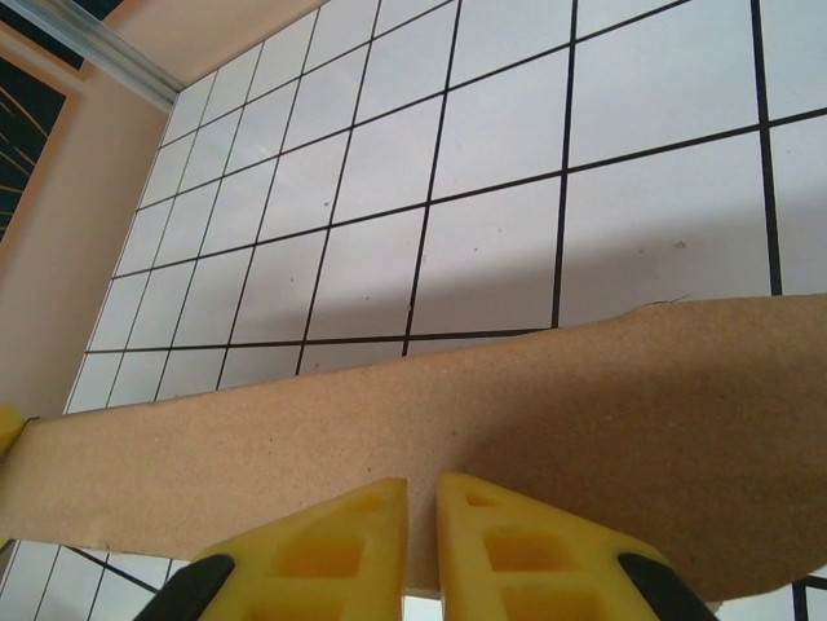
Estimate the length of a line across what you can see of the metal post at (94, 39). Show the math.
Physical span ≈ 5.4 cm
Edge pixels: (83, 57), (105, 25)
Span in the image = √((105 - 83)² + (57 - 25)²) = 39 px
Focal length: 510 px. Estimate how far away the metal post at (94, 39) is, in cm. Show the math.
Depth = focal length · physical span / span in the image = 510 · 5.4 / 39 = 70.6 cm
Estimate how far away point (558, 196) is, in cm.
30.2
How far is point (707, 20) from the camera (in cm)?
28.3
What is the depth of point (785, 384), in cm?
7.4
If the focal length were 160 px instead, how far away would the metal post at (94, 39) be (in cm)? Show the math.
Depth = focal length · physical span / span in the image = 160 · 5.4 / 39 = 22.2 cm
